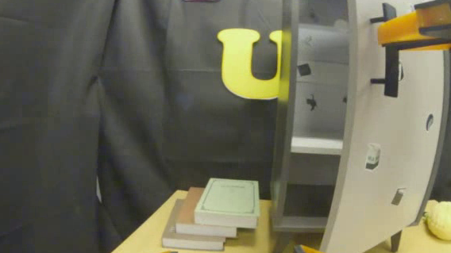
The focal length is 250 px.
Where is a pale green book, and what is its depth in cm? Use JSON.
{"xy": [229, 200], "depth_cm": 71.9}
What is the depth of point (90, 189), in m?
0.892
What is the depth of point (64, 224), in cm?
74.0
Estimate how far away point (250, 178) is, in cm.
99.9
